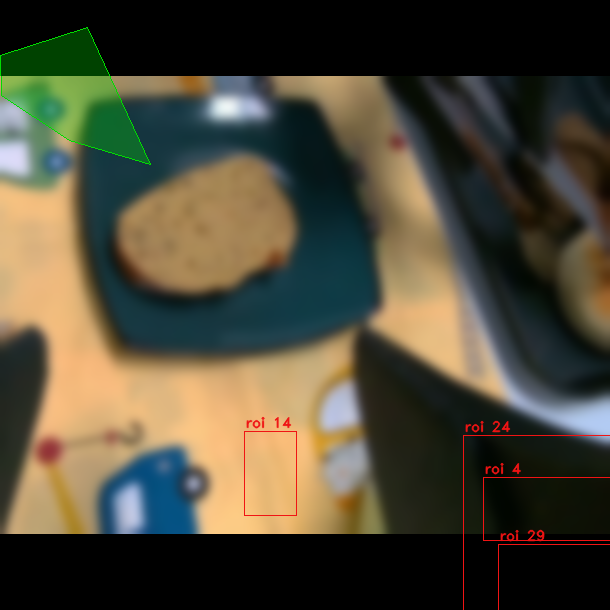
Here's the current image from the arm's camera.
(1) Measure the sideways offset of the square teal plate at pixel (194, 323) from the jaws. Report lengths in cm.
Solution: left by 1.1
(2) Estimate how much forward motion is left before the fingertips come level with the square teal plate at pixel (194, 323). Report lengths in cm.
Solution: 10.7
